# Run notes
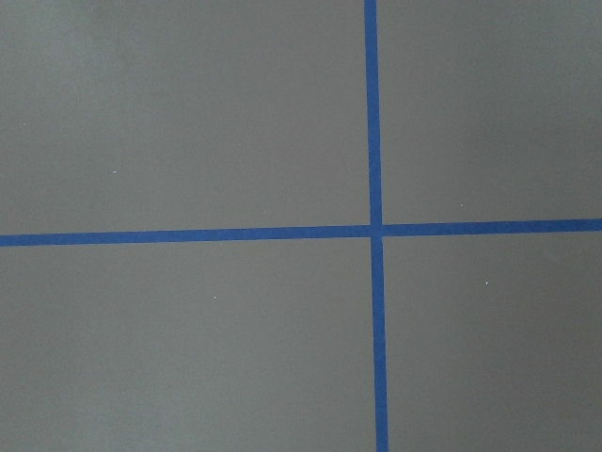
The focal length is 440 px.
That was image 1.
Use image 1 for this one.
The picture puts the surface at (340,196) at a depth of 0.375 meters.
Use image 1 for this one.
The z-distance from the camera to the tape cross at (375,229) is 0.373 meters.
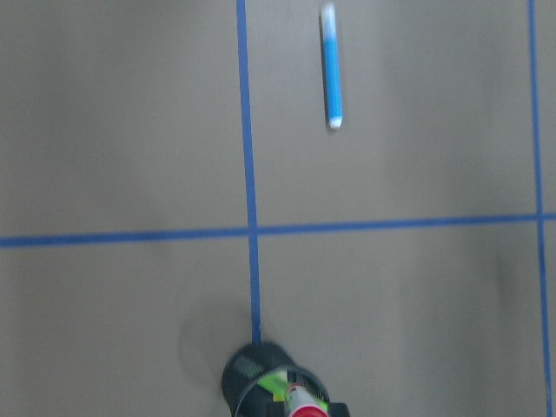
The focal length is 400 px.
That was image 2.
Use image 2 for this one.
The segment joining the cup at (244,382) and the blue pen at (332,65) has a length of 0.354 meters.
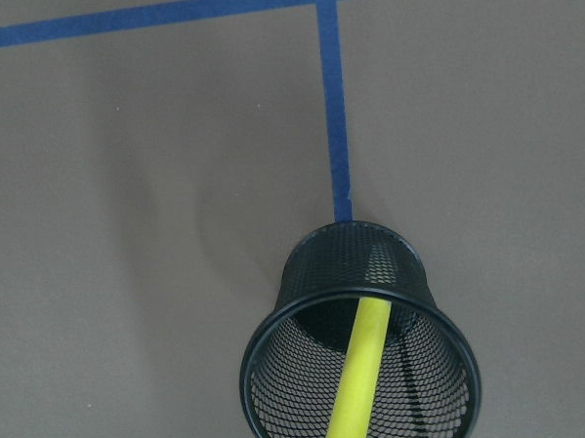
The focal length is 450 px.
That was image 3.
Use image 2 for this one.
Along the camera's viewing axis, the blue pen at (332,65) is 0.467 meters out.
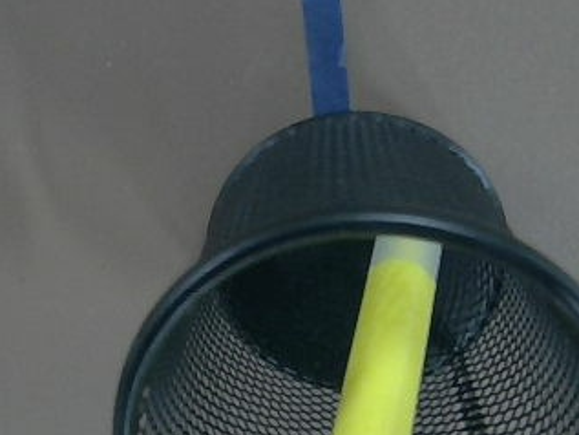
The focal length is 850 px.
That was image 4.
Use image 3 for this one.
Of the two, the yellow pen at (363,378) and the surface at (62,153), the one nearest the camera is the yellow pen at (363,378).
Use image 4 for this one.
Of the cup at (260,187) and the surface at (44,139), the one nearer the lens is the cup at (260,187).
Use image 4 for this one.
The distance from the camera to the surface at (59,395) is 0.257 meters.
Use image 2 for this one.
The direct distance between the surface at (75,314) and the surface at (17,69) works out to 0.250 meters.
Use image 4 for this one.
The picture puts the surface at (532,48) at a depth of 0.219 meters.
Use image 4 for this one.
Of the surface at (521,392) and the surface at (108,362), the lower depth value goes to the surface at (521,392).
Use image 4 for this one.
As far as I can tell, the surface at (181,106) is 0.227 meters from the camera.
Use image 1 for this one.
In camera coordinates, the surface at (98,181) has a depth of 0.394 meters.
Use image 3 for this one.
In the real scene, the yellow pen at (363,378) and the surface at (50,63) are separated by 0.227 meters, point to point.
